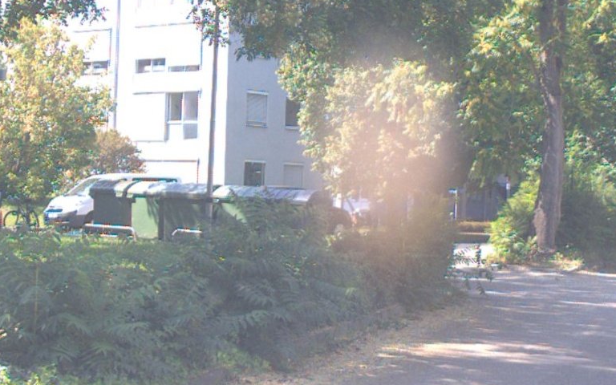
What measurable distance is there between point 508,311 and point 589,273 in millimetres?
9886

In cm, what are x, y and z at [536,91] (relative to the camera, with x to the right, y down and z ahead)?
(510, -217, 2925)

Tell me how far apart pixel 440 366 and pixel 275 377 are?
6.96ft

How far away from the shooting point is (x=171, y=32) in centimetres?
6103

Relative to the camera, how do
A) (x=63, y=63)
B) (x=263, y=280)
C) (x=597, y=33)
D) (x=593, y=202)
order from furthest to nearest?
(x=63, y=63) → (x=593, y=202) → (x=597, y=33) → (x=263, y=280)

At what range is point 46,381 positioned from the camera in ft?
23.4

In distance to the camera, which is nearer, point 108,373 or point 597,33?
point 108,373

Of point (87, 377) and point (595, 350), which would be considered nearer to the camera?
point (87, 377)

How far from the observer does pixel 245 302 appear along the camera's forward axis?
10.4 m

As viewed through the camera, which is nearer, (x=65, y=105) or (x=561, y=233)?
(x=561, y=233)

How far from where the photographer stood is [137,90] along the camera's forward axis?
2450 inches

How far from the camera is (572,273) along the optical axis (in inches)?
1061

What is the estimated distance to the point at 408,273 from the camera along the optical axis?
1656cm

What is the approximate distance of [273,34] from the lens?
11.4 meters

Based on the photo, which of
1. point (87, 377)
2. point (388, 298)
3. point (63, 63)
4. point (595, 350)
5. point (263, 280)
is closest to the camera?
point (87, 377)

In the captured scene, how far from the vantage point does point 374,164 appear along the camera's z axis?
44223mm

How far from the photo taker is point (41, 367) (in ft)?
25.1

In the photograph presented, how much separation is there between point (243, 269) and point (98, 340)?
2777 millimetres

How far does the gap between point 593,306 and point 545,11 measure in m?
10.6

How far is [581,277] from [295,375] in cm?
1665

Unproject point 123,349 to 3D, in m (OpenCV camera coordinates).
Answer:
(-1.17, 0.95, 8.23)

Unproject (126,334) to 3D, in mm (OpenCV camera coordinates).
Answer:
(-1144, 846, 8131)

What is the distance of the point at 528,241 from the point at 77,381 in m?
21.5
